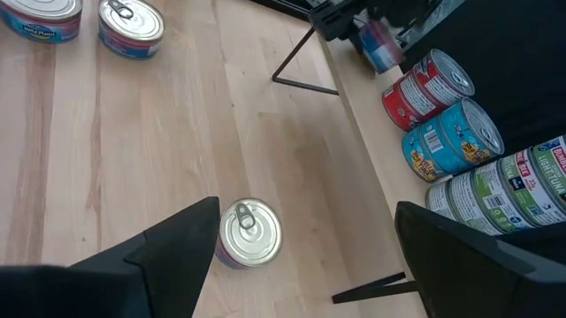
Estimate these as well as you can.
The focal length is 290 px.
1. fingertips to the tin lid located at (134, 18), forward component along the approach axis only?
About 349 millimetres along the axis.
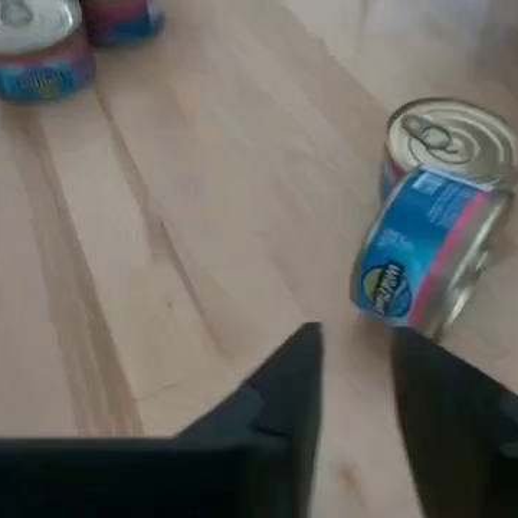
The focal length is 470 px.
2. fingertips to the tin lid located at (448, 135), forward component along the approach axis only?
About 197 millimetres along the axis.
